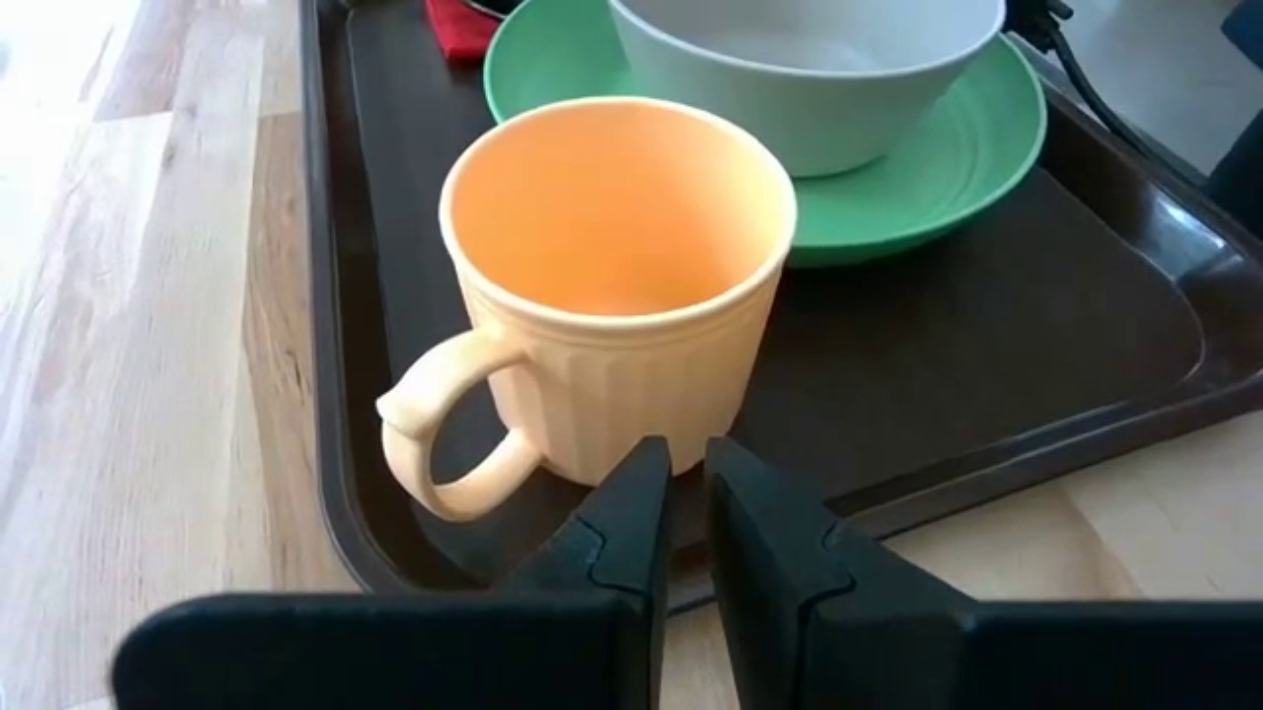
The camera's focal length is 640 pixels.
> Judging by the image, how wide do you think the cup at <620, 213> is?
3.0 inches.
> Before I go further, how long is the cup at <620, 213>?
4.3 inches.
